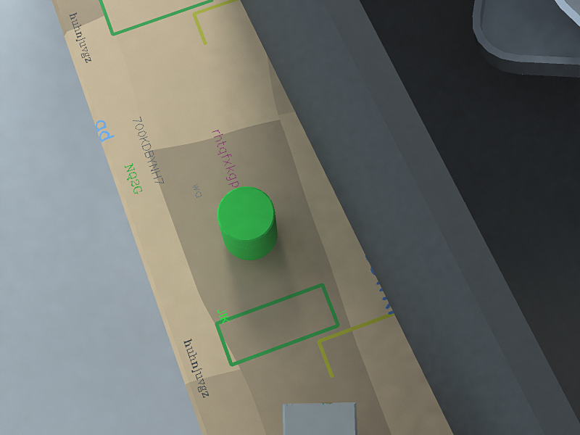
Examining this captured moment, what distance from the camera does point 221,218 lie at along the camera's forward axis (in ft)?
1.756

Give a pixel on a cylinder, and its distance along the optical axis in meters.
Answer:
(247, 222), 0.534 meters

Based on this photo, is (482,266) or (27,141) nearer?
(482,266)

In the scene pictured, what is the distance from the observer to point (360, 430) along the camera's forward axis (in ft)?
1.775

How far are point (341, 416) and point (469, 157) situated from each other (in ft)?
0.544

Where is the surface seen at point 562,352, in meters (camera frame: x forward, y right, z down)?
(0.545, 0.116, 0.058)

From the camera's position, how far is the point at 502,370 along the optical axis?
390 millimetres

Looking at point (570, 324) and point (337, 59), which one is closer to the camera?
point (337, 59)

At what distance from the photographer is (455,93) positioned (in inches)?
22.82

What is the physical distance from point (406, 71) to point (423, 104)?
0.018 m

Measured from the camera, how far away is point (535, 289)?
0.553 metres

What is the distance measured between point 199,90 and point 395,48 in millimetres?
92

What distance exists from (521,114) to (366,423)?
156mm

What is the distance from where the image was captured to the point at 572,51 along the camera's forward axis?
532 mm

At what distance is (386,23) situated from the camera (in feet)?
1.936

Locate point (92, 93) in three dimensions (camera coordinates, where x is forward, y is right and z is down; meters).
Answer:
(0.587, -0.091, -0.057)

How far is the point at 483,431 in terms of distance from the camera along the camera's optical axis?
1.531 ft

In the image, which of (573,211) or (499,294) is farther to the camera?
(573,211)
